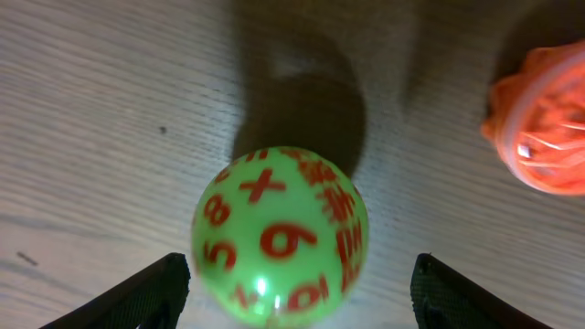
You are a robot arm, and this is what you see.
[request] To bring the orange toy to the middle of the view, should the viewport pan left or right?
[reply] Right
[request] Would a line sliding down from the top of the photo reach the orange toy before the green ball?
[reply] Yes
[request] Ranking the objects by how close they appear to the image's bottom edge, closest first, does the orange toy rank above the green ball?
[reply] No
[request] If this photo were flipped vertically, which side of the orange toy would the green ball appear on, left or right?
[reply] Left
